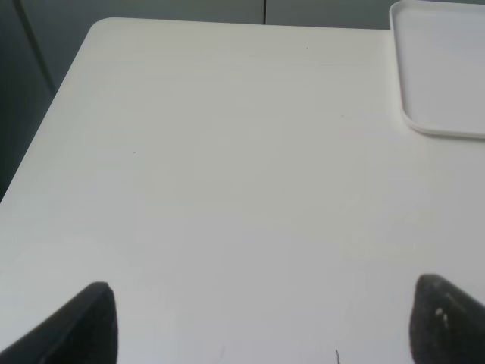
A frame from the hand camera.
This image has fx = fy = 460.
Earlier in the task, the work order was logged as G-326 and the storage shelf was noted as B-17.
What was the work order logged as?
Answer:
G-326
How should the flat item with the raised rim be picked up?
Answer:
Grip it by its rim
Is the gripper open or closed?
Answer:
Open
How far is the tray @ [439, 68] from the end effector fingertips? Use mm.
Answer:
431 mm
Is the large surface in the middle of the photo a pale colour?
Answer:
Yes, the large surface is pale, close to white.
